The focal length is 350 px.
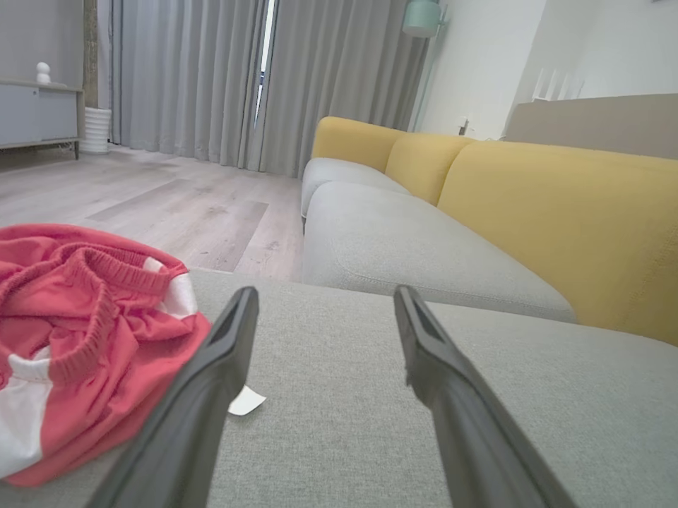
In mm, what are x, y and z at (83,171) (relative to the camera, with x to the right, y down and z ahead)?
(-1682, -550, 2195)

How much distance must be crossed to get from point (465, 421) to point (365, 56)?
3.81 m

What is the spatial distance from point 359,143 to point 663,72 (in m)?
1.80

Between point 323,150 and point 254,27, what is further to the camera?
point 254,27

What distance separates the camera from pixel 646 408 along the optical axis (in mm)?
351

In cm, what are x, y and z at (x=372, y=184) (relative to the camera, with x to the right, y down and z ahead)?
(16.2, -33.7, 170.6)

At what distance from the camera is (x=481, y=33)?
2.29 metres

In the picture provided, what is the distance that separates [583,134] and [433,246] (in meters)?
0.94

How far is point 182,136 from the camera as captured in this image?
341.2 cm

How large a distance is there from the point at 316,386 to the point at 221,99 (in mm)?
3644

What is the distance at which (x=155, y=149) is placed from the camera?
342.2 centimetres

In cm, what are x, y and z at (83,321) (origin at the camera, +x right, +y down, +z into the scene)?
(-16.4, 4.3, 21.0)

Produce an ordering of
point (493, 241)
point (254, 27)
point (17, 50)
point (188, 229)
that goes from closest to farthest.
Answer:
point (493, 241) < point (188, 229) < point (17, 50) < point (254, 27)

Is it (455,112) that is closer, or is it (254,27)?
(455,112)

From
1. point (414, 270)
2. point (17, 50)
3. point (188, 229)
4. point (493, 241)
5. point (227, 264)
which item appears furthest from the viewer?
point (17, 50)

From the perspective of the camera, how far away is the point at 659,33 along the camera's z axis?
1339 mm

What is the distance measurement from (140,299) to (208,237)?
1406 millimetres

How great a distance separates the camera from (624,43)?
1.49 m

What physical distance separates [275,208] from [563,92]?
66.89 inches

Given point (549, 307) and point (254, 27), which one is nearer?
point (549, 307)

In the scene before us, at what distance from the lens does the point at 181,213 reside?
5.946ft

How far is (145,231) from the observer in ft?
4.89

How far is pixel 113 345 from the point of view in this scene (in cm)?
20.2
